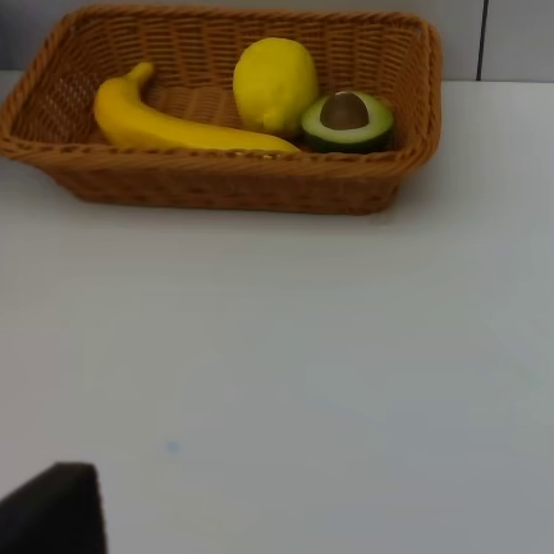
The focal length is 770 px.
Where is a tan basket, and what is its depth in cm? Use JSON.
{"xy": [221, 188], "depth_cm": 52.2}
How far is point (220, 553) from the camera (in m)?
0.378
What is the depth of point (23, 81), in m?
0.551
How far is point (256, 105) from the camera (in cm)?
55.2
